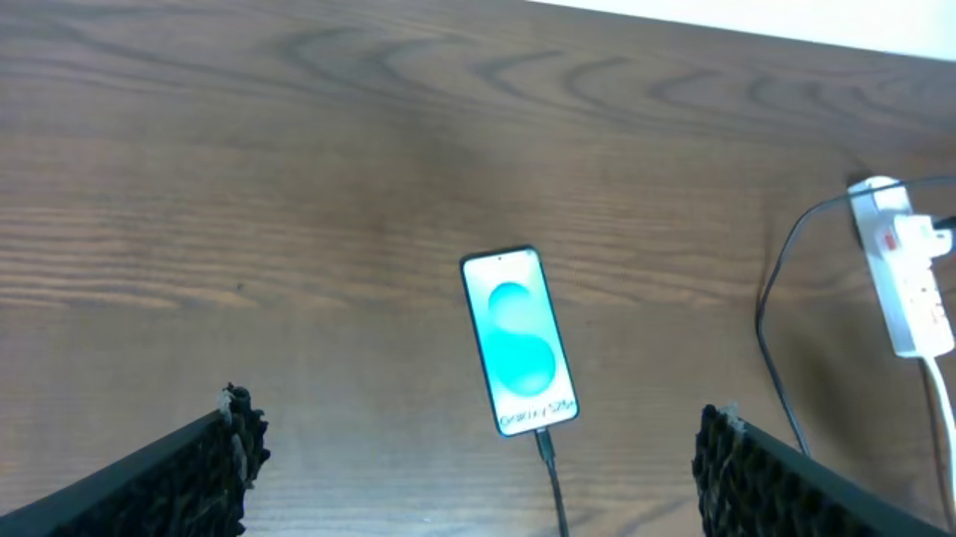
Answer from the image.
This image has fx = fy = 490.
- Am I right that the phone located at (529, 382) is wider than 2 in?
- yes
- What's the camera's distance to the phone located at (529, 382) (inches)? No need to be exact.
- 16 in
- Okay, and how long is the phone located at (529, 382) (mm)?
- 159 mm
